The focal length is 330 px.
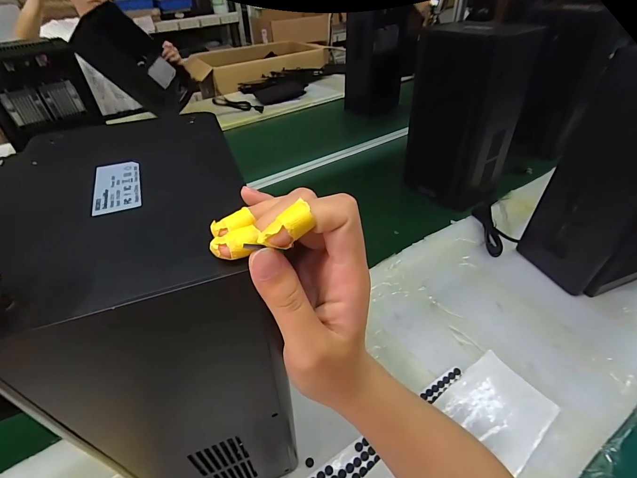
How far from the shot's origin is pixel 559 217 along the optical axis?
1.822ft

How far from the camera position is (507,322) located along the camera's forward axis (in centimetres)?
53.3

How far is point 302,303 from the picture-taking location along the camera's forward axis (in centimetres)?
15.3

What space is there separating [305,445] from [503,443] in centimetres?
24.0

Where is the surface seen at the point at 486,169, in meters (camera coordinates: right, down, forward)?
(0.373, -0.154, 0.743)

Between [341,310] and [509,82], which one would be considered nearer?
[341,310]

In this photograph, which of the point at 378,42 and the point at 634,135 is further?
the point at 378,42

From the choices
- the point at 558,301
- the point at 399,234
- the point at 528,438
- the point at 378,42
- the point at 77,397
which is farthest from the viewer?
the point at 378,42

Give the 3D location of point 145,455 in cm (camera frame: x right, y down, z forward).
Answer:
(-19.6, 24.5, 37.8)

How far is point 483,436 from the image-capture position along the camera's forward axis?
0.413m

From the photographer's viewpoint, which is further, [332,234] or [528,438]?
[528,438]

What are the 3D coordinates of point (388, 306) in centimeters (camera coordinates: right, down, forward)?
(11.7, 11.3, 56.2)

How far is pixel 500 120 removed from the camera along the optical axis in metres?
0.676

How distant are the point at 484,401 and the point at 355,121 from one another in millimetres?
1114

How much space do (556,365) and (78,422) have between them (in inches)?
23.62

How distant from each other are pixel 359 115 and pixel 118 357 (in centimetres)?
116.9

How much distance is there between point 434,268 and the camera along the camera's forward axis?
24.48 inches

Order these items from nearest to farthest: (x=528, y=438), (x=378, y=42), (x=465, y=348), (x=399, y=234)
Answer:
(x=528, y=438) < (x=465, y=348) < (x=399, y=234) < (x=378, y=42)

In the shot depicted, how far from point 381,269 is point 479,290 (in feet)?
0.558

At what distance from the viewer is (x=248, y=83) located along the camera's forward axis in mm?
1553

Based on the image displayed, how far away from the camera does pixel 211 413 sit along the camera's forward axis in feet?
1.605

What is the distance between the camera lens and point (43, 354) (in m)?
0.328

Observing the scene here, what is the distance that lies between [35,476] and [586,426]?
2.178 feet
